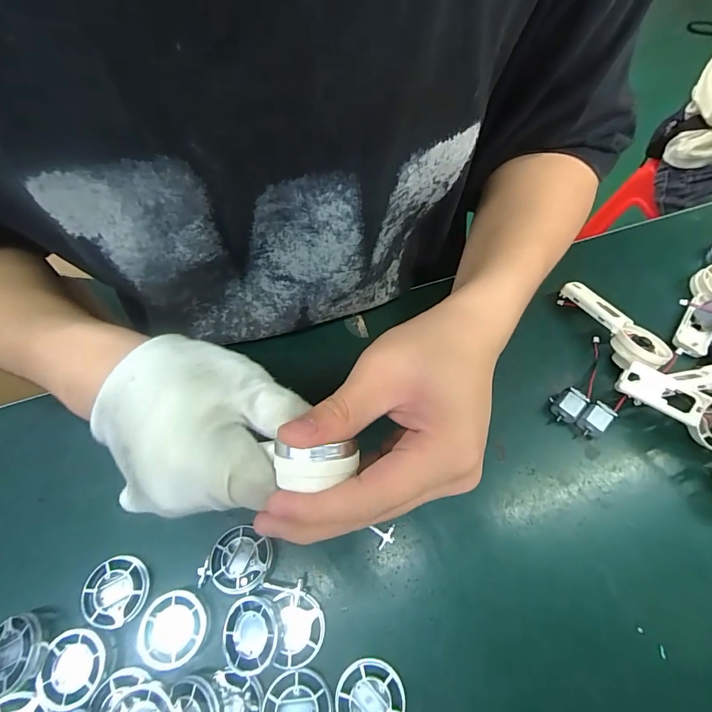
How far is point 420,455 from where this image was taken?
0.534ft

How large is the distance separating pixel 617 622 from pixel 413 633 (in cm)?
12.7

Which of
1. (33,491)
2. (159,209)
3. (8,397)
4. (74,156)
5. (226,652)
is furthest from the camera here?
(8,397)

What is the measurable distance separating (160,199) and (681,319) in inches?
15.67

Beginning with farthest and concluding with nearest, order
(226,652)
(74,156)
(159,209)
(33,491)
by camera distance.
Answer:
1. (33,491)
2. (226,652)
3. (159,209)
4. (74,156)

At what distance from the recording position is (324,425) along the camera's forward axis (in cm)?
16.9

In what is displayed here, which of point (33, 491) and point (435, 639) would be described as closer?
point (435, 639)

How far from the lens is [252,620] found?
23.9 cm

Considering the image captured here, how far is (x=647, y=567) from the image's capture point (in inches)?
10.36

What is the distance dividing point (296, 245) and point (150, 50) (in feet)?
0.41

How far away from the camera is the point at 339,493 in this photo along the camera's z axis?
0.534 feet

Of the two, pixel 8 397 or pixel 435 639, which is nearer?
pixel 435 639

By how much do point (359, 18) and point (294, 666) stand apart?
326 millimetres

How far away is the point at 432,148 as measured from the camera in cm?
22.2

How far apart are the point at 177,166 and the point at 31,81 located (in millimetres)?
55

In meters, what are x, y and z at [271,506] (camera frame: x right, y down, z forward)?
(-0.036, 0.063, 0.168)

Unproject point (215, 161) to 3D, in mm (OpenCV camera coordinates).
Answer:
(-66, -91, 188)

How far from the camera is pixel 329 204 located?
9.20 inches

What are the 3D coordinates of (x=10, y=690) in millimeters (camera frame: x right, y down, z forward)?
(-194, 187, 224)

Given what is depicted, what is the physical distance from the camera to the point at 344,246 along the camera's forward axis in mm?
255

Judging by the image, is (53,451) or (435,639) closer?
(435,639)

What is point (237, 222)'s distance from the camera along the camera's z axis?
0.23 meters

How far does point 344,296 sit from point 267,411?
0.13 meters
